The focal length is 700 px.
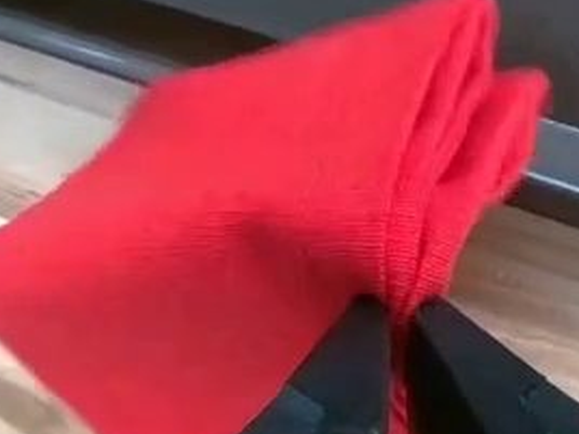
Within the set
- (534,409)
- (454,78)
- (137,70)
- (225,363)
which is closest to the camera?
(534,409)

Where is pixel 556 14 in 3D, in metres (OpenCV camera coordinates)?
(0.070, -0.053, 0.178)

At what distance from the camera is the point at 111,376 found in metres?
0.176

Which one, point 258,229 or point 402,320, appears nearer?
point 402,320

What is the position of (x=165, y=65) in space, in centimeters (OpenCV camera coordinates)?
(-3.4, -4.1, 19.2)

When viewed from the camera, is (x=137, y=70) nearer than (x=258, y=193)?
No

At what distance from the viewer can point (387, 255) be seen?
0.371 ft

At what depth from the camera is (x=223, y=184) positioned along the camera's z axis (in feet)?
0.462

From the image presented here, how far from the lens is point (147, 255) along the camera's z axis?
155mm

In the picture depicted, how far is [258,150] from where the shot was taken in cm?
13.8

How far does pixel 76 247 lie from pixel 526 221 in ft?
0.389

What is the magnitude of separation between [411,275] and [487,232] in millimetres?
93

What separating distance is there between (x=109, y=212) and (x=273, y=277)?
45 mm

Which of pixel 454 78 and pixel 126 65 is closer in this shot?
pixel 454 78

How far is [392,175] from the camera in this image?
0.378 feet

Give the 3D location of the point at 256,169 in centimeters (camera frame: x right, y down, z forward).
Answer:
(-0.6, -0.9, 13.6)

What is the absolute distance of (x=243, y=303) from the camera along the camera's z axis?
14.7 centimetres

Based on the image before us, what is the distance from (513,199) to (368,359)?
4.23 inches

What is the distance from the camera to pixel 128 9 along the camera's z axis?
20.6 centimetres

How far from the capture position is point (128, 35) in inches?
7.84

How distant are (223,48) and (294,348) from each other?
9.4 cm

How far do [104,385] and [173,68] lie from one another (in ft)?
0.279

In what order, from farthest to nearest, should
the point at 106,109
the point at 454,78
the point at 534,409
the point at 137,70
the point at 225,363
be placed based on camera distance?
the point at 106,109, the point at 137,70, the point at 225,363, the point at 454,78, the point at 534,409
